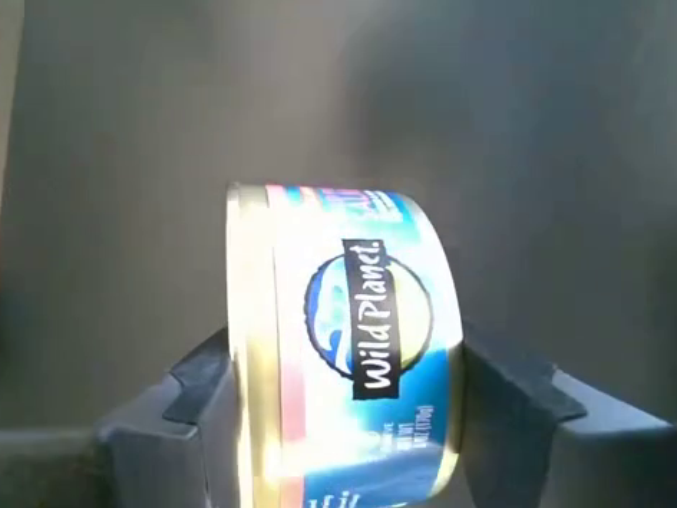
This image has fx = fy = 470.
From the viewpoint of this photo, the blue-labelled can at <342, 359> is 8.1 cm away.
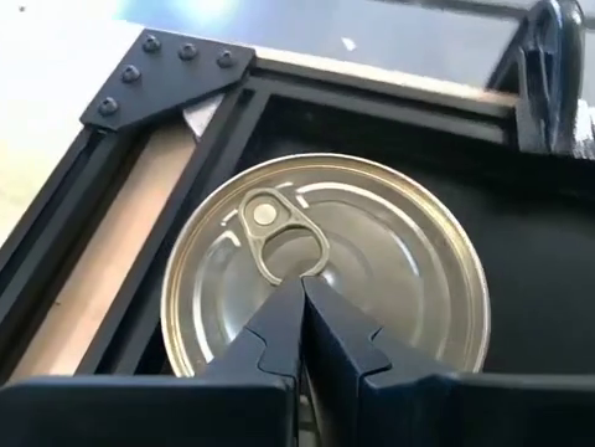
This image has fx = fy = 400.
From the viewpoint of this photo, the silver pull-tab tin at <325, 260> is 11.6 cm away.
